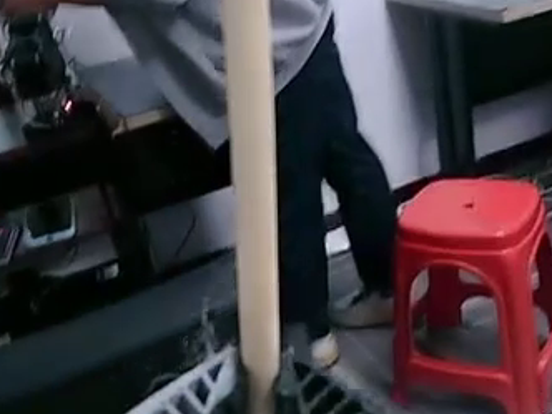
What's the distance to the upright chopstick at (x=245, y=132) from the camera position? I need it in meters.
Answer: 0.112 m
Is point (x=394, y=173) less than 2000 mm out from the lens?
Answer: No
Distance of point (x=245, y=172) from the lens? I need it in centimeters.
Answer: 11.4 cm
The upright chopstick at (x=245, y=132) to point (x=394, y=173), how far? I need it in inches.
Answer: 102.6 in
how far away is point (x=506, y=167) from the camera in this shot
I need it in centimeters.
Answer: 251.8 cm
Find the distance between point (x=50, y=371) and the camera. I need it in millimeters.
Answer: 475 mm
